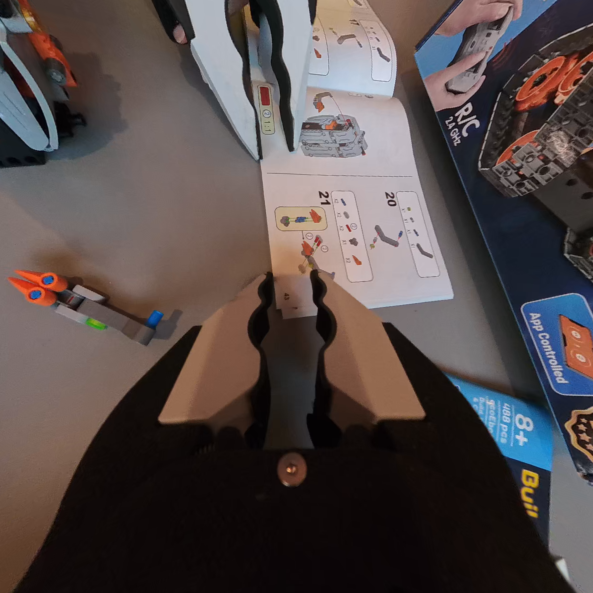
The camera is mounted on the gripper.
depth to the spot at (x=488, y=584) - 3.7 centimeters
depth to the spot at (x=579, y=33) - 13.3 centimeters
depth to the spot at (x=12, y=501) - 10.7 centimeters
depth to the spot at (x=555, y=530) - 14.6 centimeters
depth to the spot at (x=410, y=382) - 7.2 centimeters
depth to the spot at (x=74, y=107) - 16.2 centimeters
